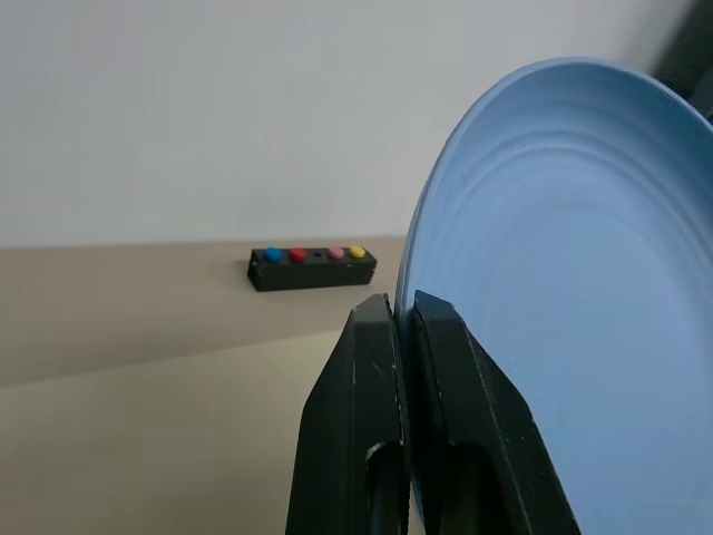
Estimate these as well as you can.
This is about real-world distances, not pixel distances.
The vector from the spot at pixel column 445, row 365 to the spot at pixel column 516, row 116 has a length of 10.0cm.
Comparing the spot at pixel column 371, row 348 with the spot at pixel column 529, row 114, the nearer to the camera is the spot at pixel column 371, row 348.
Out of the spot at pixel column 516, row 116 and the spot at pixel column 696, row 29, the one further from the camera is the spot at pixel column 696, row 29.
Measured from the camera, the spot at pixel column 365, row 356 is 7.1cm away.
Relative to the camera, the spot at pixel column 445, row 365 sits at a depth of 7.0cm.
